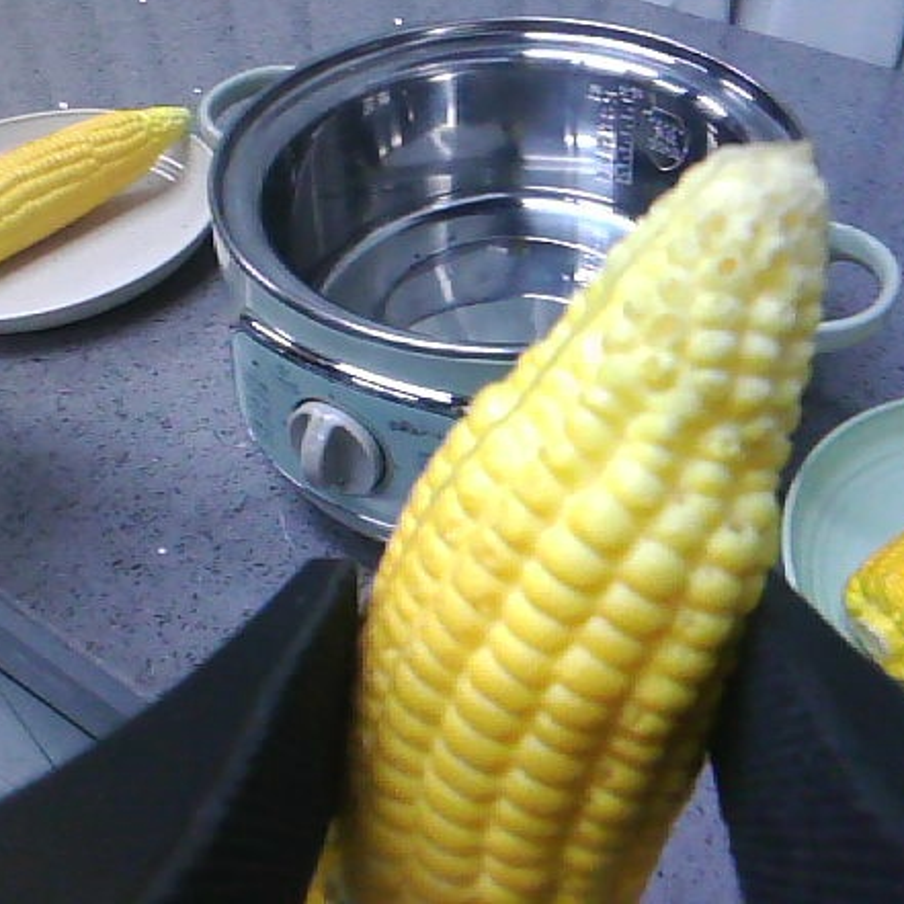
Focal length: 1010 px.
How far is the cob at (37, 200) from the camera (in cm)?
53.3
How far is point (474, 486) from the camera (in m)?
0.10
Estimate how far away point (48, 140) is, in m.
0.57
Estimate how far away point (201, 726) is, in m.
0.08
